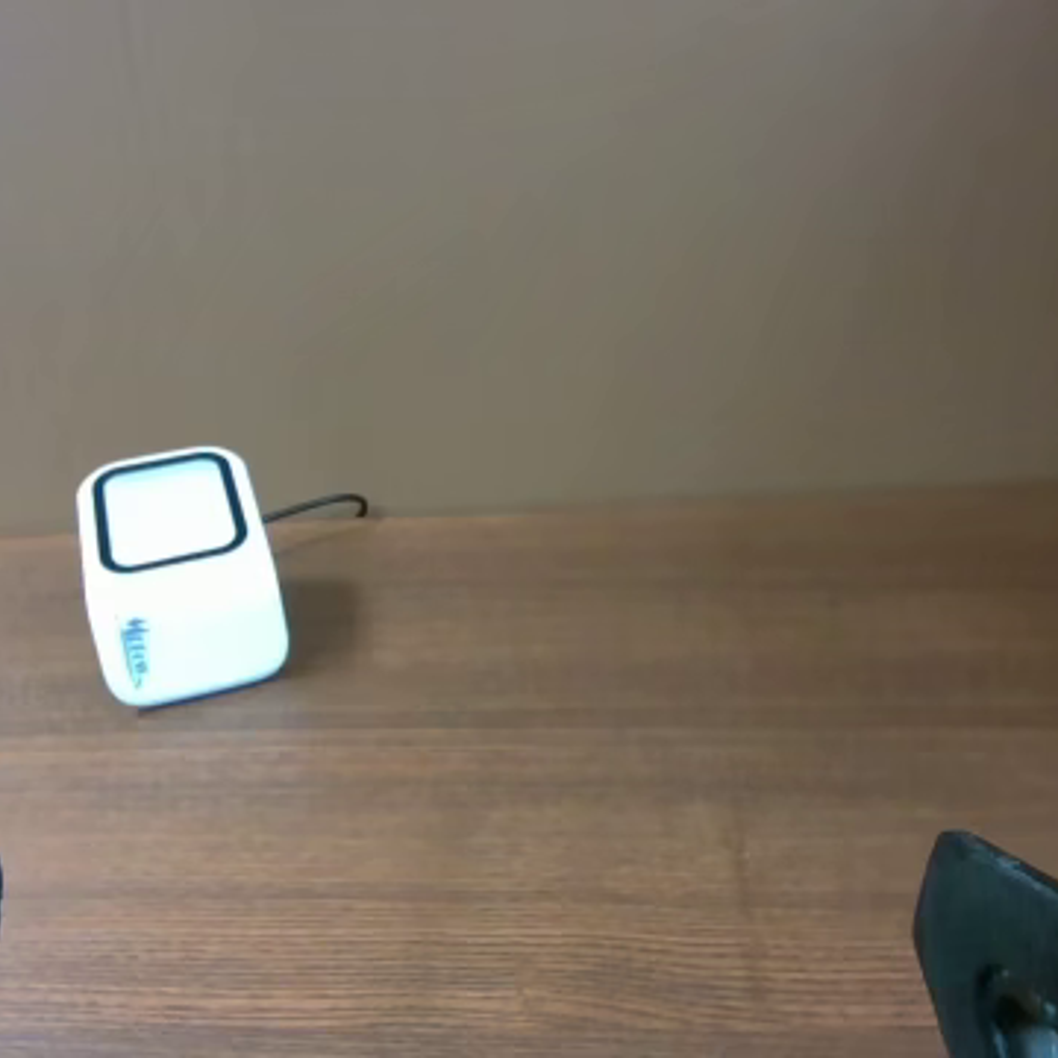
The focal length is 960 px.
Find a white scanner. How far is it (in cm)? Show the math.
Location: (183, 598)
Edges: (86, 595), (272, 553)
Size in pixels = √((272 − 86)² + (595 − 553)²) = 191 px
Real size ≈ 8.8 cm
Depth = focal length × real size ÷ size in pixels = 960 × 8.8 ÷ 191 = 44.2 cm
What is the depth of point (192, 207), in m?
0.558
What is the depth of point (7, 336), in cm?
60.4
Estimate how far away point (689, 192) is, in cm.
53.1
